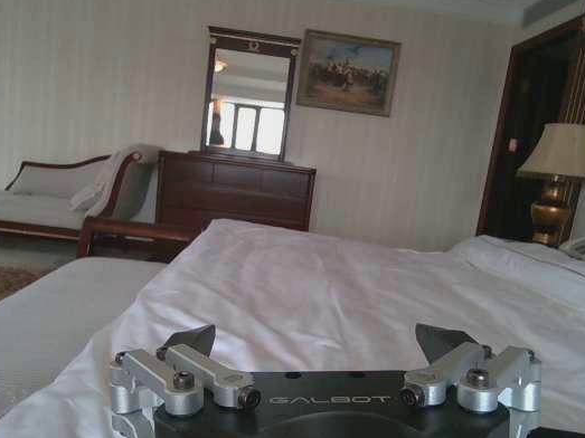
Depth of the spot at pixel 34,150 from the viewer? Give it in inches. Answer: 142.3 inches
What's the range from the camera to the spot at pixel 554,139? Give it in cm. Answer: 252.8 centimetres
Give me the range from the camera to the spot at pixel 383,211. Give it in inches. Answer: 152.7 inches
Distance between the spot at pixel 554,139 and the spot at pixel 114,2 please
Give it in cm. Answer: 331.7 centimetres
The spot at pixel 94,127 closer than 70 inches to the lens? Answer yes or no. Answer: no
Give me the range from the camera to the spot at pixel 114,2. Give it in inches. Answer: 138.6 inches
